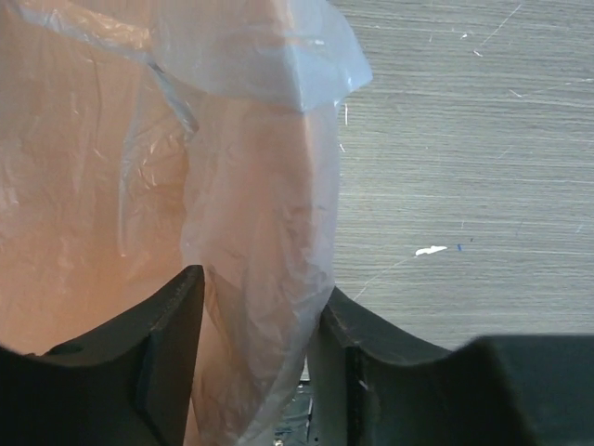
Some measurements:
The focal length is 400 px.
point x=412, y=50 depth: 0.318m
closest between point x=83, y=122 and point x=533, y=30: point x=83, y=122
measured depth of point x=312, y=263: 0.118m
point x=119, y=255 or point x=433, y=237 nearer camera: point x=119, y=255
depth reading for point x=510, y=78: 0.338m
point x=433, y=237 → point x=510, y=78 length: 0.143m
